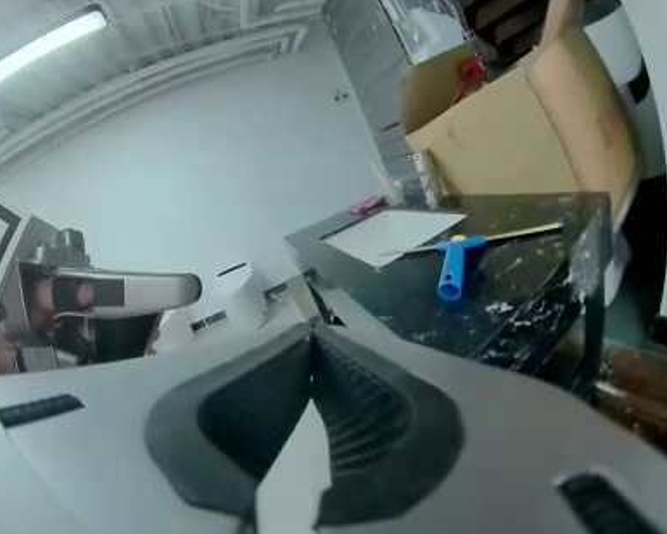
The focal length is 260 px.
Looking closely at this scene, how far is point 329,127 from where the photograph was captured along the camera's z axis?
2623mm

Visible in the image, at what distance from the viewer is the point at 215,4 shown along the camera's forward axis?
1320mm

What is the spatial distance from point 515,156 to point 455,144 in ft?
0.59

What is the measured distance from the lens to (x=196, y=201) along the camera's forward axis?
2314 millimetres

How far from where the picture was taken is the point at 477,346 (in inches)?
10.78

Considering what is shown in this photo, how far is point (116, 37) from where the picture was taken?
3.855ft

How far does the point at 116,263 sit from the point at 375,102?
2.77 metres

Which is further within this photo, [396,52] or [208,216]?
[208,216]

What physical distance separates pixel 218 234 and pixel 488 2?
3229 millimetres

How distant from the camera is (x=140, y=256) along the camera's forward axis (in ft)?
7.34

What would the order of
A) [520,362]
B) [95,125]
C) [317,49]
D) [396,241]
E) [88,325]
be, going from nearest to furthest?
[88,325] < [520,362] < [396,241] < [95,125] < [317,49]

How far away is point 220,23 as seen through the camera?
164.0 cm

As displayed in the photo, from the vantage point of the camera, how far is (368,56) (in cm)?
101.3

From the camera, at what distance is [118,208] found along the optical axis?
2048mm

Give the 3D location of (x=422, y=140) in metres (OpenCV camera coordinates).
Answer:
(0.292, -0.386, 0.740)

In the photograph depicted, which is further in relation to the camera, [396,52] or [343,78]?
[343,78]

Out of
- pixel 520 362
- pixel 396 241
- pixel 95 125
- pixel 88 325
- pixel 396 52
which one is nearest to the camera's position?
pixel 88 325

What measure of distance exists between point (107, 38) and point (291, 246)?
7.992 feet

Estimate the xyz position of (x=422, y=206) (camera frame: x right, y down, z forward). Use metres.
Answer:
(0.297, -0.191, 0.828)

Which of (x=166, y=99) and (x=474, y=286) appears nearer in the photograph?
(x=474, y=286)

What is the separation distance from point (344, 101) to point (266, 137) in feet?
3.45

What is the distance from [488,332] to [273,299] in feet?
8.36

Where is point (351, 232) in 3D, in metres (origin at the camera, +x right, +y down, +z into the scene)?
(0.061, -0.113, 0.860)
